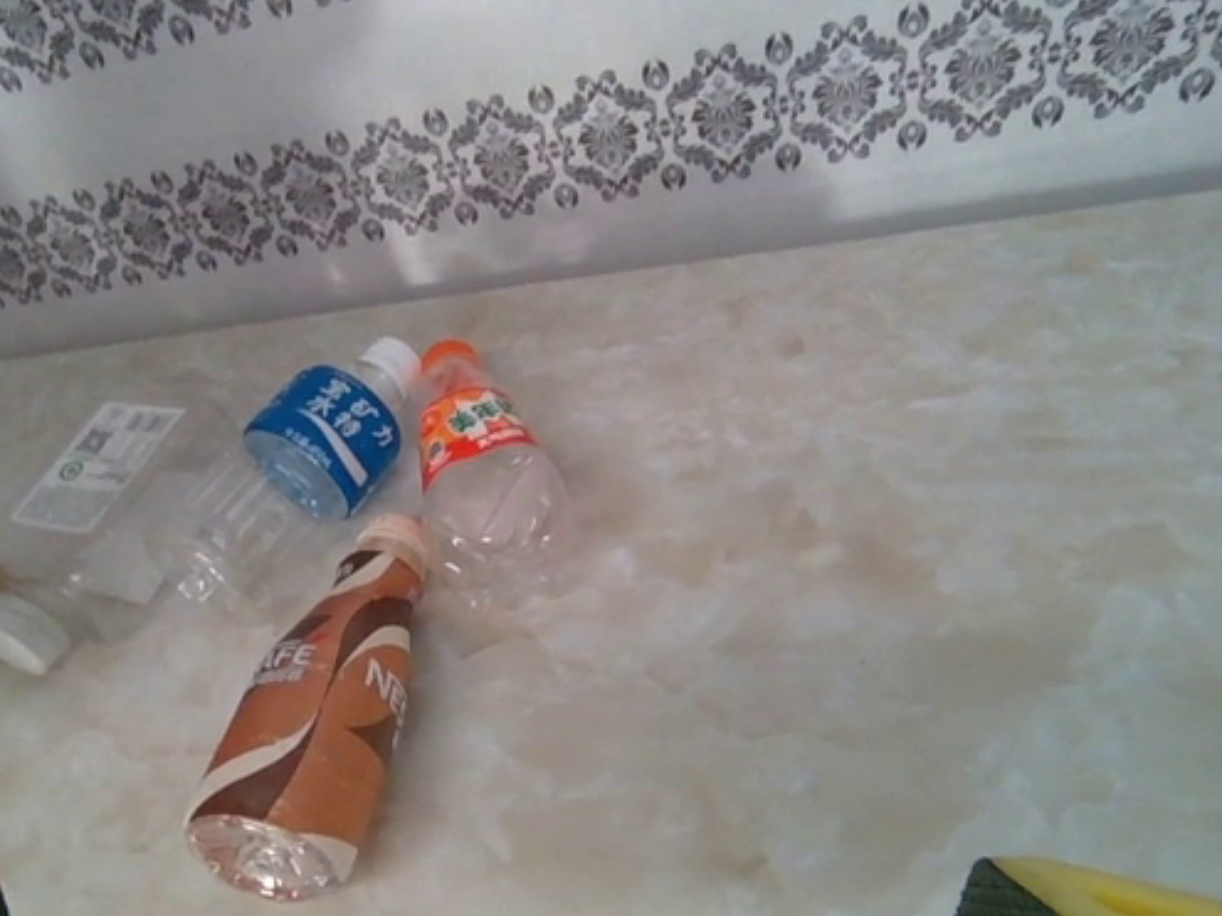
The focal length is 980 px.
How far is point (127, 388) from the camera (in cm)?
62.9
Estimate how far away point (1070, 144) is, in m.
0.467
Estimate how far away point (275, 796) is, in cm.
30.9
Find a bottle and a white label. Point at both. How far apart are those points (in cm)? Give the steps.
Bottle: pixel (290, 791), depth ≈ 31.1 cm
White label: pixel (87, 480), depth ≈ 47.8 cm
Difference across the image ≈ 17.2 cm
Depth difference = 47.8 − 31.1 = 16.7 cm
Straight-line distance = √(difference across the image² + depth difference²) = √(17.2² + 16.7²) = 24.0 cm
